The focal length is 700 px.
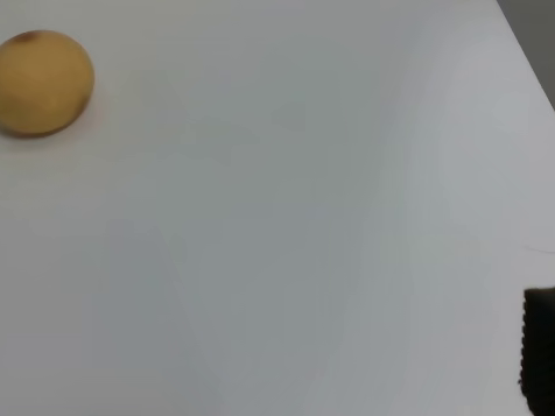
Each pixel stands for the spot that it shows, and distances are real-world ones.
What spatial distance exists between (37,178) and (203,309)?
0.430ft

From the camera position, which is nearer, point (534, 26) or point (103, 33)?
point (103, 33)

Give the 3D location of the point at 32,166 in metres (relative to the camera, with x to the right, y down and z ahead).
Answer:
(-0.139, -0.024, 0.406)

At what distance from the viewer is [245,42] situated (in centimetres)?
47.7

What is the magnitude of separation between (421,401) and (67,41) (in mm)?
287

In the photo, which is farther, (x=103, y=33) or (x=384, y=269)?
(x=103, y=33)

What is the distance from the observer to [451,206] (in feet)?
1.25

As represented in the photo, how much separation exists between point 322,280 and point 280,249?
0.03m

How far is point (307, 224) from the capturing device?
376 millimetres

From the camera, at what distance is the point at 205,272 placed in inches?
14.07

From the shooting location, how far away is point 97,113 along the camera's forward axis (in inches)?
17.13

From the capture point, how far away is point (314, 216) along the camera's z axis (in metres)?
0.38

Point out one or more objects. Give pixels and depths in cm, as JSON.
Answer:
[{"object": "counter", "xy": [283, 213], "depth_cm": 38.2}]

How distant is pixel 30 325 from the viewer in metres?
0.34

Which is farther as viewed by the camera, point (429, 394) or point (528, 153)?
point (528, 153)

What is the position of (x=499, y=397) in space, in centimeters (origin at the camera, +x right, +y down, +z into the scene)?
(9.9, 8.5, 31.3)

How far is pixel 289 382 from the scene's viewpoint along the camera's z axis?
0.32 meters

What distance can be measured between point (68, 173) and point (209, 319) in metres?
0.13
